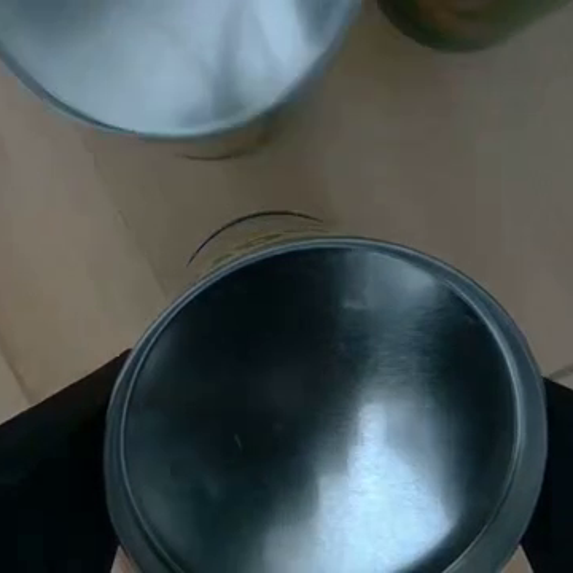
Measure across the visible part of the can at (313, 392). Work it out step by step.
Real size ≈ 6.5 cm
Edge pixels: (113, 392), (541, 392)
Size in pixels = 541 − 113 = 428 px
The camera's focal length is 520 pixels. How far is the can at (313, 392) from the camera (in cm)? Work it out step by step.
Depth = focal length × real size / size in pixels = 520 × 6.5 / 428 = 7.9 cm
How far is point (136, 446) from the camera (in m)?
0.078
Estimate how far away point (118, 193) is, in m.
0.187
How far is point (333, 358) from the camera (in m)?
0.081
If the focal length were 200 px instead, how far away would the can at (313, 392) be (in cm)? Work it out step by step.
Depth = focal length × real size / size in pixels = 200 × 6.5 / 428 = 3.0 cm
